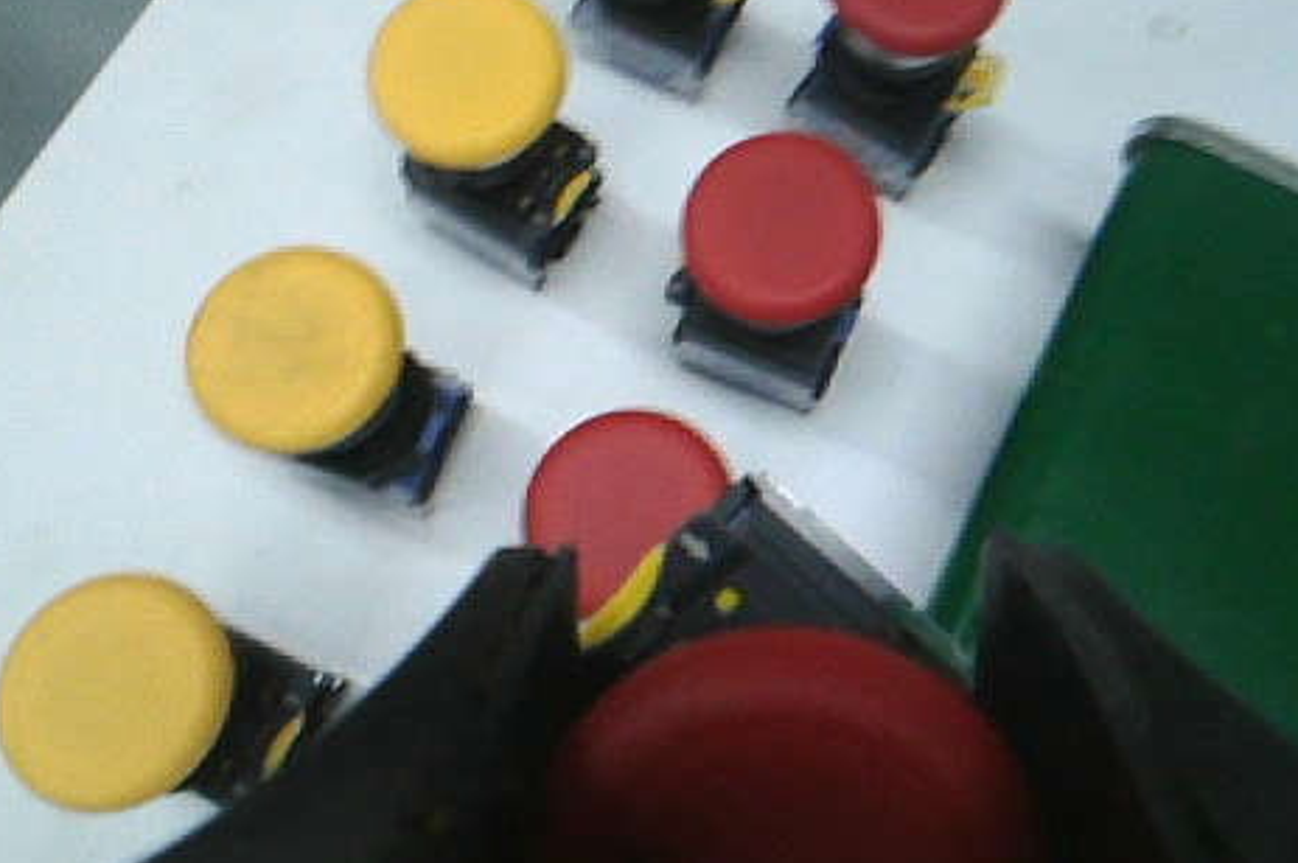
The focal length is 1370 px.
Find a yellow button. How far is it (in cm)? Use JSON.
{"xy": [119, 673], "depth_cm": 23.1}
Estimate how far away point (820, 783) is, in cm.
9.7
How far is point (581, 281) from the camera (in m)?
0.331
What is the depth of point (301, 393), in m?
0.246
